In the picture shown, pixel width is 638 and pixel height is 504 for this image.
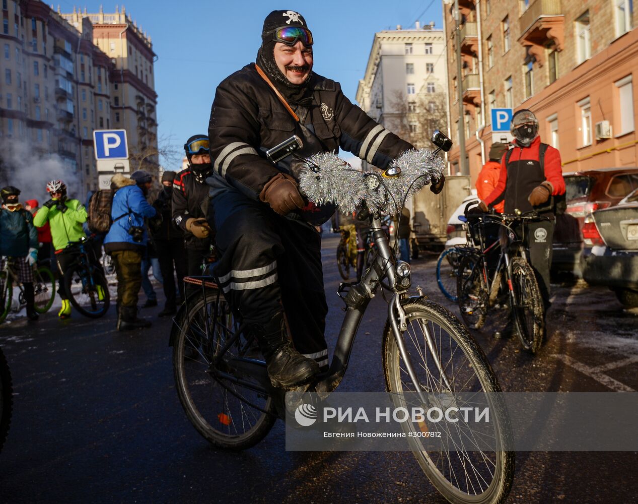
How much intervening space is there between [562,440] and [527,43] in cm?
2500

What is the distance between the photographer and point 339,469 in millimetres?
2980

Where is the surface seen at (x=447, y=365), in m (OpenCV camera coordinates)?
(0.50, 0.44, 2.43)

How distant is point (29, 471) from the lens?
3199 mm

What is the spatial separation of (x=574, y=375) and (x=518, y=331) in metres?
0.88

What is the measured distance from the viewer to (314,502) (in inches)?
105

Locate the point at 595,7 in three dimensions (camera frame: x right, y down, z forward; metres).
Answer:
(9.01, -7.95, 20.52)

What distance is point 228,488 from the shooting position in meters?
2.86

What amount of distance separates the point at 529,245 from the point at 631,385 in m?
1.93

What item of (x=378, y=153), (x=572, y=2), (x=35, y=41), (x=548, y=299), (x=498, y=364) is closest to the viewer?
(x=378, y=153)

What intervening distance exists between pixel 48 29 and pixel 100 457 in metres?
80.8

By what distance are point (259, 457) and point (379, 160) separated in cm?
162

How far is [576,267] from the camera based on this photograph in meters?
8.89

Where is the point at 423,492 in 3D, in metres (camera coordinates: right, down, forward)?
(0.45, 1.03, 2.70)

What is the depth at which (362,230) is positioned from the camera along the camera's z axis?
11219 millimetres

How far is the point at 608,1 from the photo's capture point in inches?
758

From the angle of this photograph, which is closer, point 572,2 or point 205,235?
point 205,235

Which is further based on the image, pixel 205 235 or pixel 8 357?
pixel 8 357

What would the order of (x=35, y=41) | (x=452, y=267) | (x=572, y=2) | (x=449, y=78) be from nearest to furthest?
1. (x=452, y=267)
2. (x=572, y=2)
3. (x=449, y=78)
4. (x=35, y=41)

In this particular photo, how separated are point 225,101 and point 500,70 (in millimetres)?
30746

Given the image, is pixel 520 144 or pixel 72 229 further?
pixel 72 229

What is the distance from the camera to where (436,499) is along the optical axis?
262cm

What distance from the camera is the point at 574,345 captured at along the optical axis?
17.8ft
